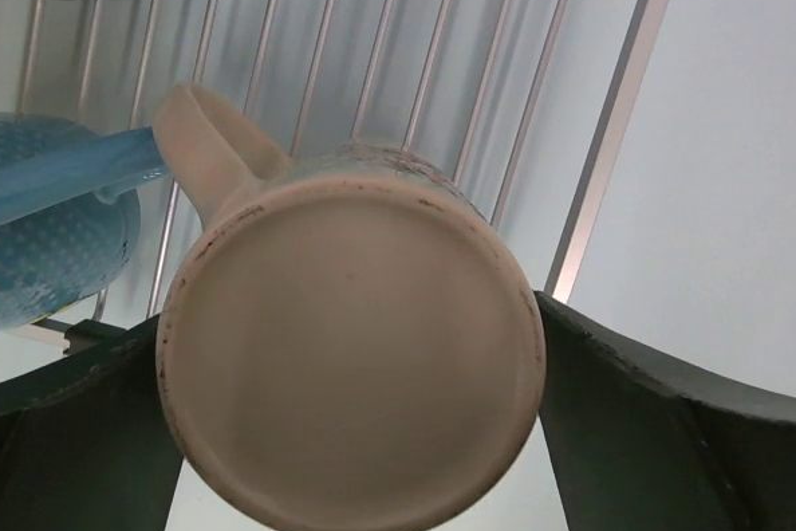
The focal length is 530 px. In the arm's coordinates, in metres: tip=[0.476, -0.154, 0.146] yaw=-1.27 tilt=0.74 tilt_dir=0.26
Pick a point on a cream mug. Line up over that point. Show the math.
Cream mug: pixel (354, 372)
Spot straight below the gripper: (365, 303)
Error right in the image ≈ -0.003 m
Error up in the image ≈ -0.002 m
Image right, in the arm's axes = (cos(yaw), sin(yaw)) = (cos(-1.27), sin(-1.27)) = (0.296, -0.955)
Image up, in the arm's axes = (-sin(yaw), cos(yaw)) = (0.955, 0.296)
Move = error right · image right + error up · image up = -0.003 · (0.296, -0.955) + (-0.002) · (0.955, 0.296) = (-0.003, 0.002) m
Target = tip + move = (0.476, -0.154) + (-0.003, 0.002) = (0.473, -0.152) m
Length of the move = √((-0.003)² + 0.002²) = 0.004 m
Lined up to begin with (within 0.02 m)? 0.004 < 0.02, so yes
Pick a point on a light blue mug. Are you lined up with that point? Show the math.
Light blue mug: pixel (19, 236)
Spot straight below the gripper: (365, 303)
Error right in the image ≈ -0.106 m
Error up in the image ≈ 0.018 m
Image right, in the arm's axes = (cos(yaw), sin(yaw)) = (cos(-1.27), sin(-1.27)) = (0.296, -0.955)
Image up, in the arm's axes = (-sin(yaw), cos(yaw)) = (0.955, 0.296)
Move = error right · image right + error up · image up = -0.106 · (0.296, -0.955) + 0.018 · (0.955, 0.296) = (-0.014, 0.107) m
Target = tip + move = (0.476, -0.154) + (-0.014, 0.107) = (0.462, -0.047) m
Length of the move = √((-0.014)² + 0.107²) = 0.108 m
Lined up (within 0.02 m)? 0.108 ≥ 0.02, so no
